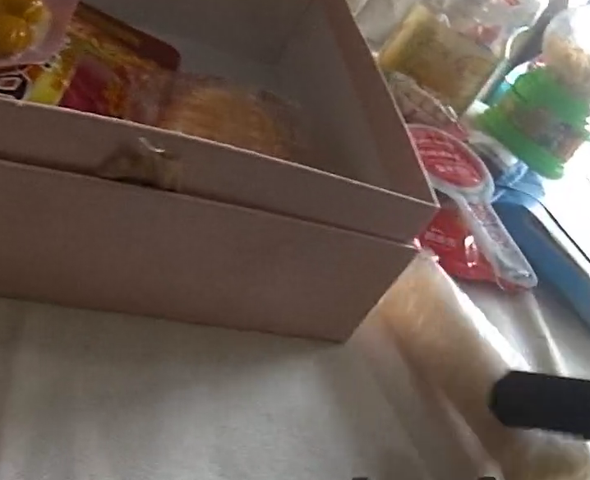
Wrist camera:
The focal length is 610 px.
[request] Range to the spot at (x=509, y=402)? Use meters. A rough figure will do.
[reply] 0.17 meters from the camera.
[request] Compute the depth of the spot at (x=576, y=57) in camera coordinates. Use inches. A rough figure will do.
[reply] 17 inches or so.
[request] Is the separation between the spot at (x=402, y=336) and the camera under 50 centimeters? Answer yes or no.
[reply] yes
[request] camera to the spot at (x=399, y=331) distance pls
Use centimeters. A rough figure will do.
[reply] Estimated at 24 centimeters.
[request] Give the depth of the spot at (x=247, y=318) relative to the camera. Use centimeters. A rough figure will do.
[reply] It's about 20 centimeters away.
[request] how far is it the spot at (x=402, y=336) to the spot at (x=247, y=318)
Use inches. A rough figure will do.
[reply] roughly 3 inches
